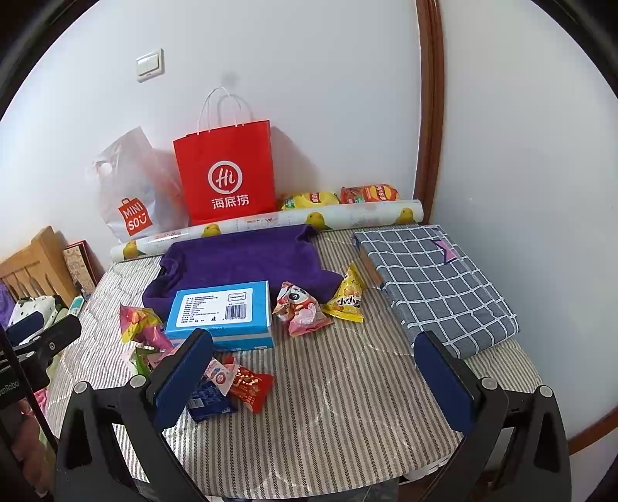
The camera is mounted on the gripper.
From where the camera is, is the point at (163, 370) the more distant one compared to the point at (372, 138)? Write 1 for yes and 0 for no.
0
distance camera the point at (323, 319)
About 35.7 cm.
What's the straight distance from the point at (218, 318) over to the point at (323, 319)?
About 15.6 cm.
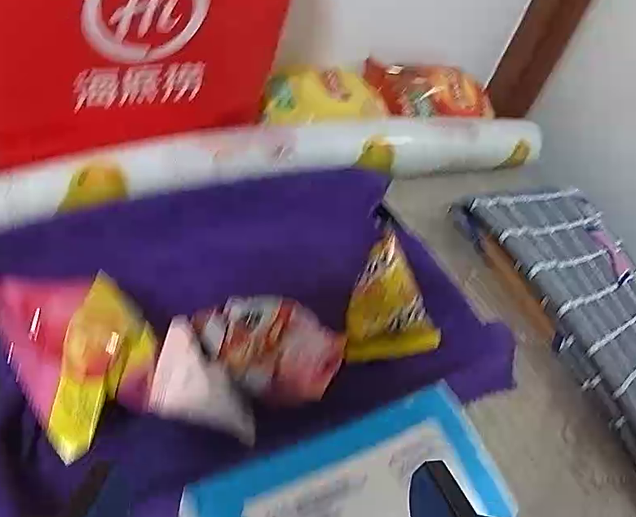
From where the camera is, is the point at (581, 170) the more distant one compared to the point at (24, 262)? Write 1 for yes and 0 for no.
1
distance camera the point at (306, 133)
About 41.3 cm.
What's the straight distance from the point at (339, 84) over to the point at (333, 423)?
About 36.4 cm.
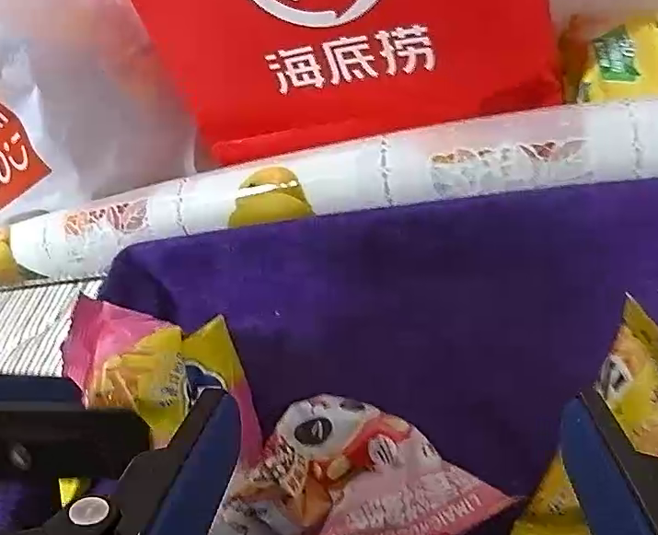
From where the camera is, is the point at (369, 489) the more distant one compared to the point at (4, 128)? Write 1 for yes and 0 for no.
0
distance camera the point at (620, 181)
About 24.2 cm.
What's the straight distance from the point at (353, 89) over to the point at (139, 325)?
About 17.3 cm.
